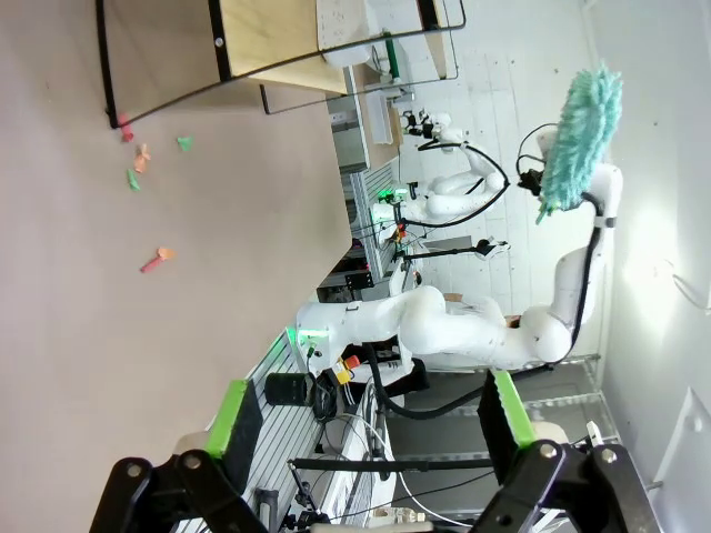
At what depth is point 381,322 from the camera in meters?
1.02

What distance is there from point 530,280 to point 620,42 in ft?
7.16

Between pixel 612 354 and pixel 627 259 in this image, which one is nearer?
pixel 627 259

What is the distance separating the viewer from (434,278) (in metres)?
3.67

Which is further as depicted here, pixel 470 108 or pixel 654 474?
pixel 470 108

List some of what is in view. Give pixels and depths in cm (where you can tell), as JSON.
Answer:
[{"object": "shelf", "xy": [277, 46], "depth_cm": 39.3}, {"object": "raised duster", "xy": [579, 134]}]

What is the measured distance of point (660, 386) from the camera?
2169 millimetres

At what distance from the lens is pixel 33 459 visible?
227 millimetres

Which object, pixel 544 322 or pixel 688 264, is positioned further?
pixel 688 264

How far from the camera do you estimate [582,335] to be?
135.66 inches

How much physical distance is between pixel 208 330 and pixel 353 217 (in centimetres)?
163.5

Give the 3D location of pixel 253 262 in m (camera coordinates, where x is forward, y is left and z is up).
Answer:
(0.634, 0.165, 0.016)

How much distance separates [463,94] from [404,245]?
148.2 cm

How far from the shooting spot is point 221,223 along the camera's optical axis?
55.3 cm

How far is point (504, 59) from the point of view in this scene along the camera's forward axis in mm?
2804

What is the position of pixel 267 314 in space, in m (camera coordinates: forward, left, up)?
(0.661, 0.150, -0.070)

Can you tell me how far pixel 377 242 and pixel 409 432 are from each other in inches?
80.10

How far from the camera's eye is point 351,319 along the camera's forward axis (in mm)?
1035
